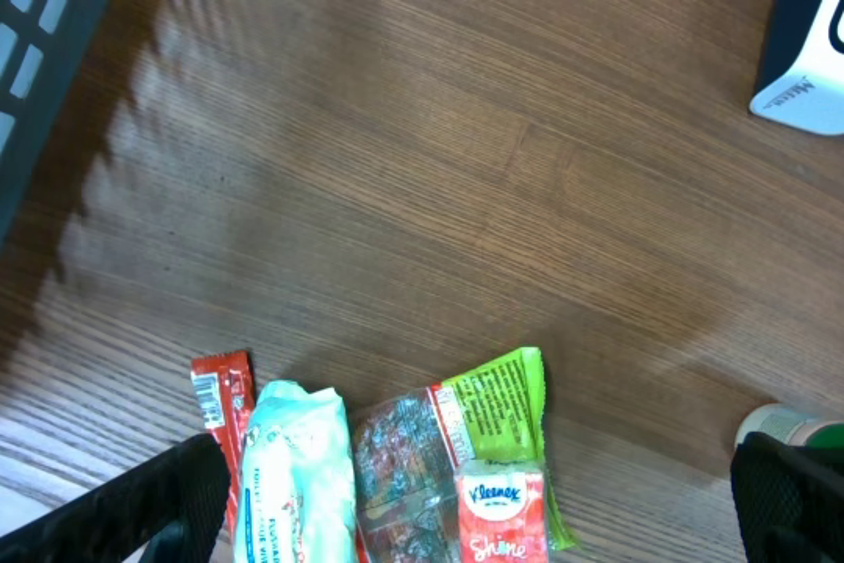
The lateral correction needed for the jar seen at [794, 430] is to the right.
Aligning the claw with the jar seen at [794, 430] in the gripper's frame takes 21.2cm right and 16.9cm down.
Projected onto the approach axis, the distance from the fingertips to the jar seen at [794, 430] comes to 19.2cm.
